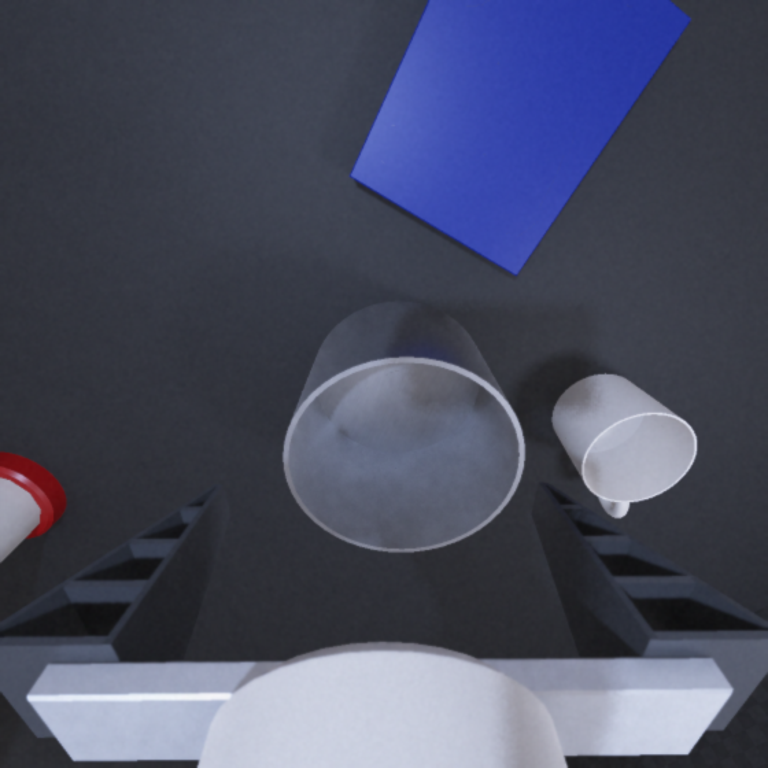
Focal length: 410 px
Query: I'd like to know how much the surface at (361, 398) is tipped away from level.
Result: 0 degrees.
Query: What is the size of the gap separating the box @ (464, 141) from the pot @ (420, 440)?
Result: 49 mm.
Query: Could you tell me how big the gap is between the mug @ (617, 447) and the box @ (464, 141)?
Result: 115 mm.
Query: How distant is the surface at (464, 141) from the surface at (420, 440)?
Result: 227 mm.
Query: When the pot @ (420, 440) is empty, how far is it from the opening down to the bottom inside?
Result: 106 mm.
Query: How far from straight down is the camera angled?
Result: 27 degrees.
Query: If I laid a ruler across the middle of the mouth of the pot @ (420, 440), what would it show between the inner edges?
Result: 135 mm.
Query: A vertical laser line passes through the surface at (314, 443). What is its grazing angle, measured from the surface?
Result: 0 degrees.
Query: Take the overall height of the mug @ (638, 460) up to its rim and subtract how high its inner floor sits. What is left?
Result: 57 mm.
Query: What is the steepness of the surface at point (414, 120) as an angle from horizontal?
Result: 0 degrees.
